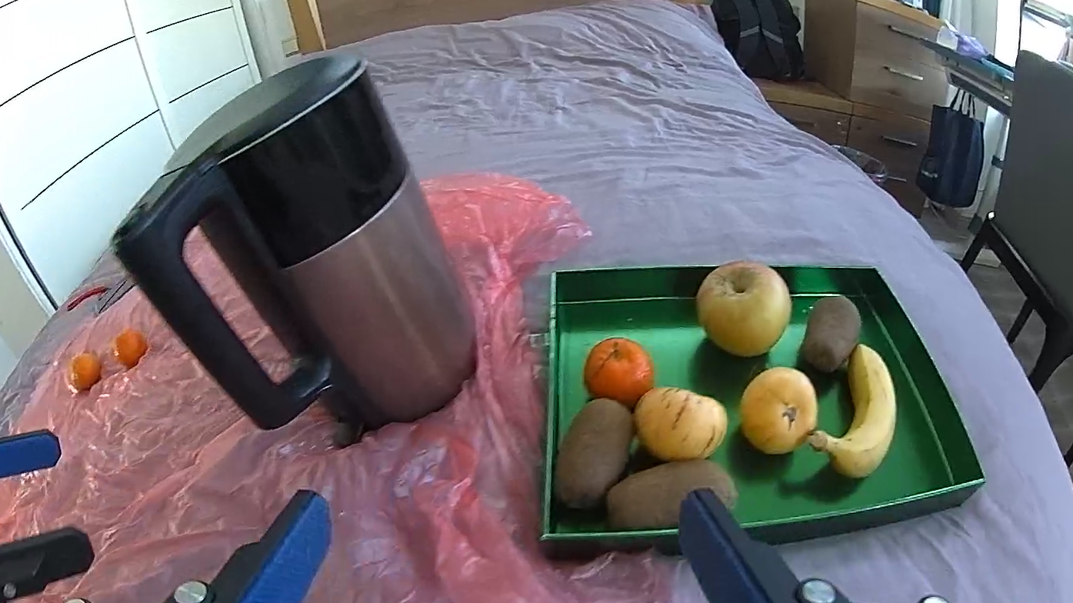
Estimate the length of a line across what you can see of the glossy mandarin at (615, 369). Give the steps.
Real span ≈ 4.5 cm
Opposite edges: (585, 362), (654, 380)
Span in pixels = √((654 - 585)² + (380 - 362)²) = 71 px
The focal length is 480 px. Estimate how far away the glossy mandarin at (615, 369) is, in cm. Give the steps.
Depth = focal length · real span / span in pixels = 480 · 4.5 / 71 = 30.4 cm
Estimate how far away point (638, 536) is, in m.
0.219
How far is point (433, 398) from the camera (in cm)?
33.4
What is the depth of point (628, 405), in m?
0.285
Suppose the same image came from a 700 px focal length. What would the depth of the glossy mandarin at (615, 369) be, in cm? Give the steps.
Depth = focal length · real span / span in pixels = 700 · 4.5 / 71 = 44.4 cm
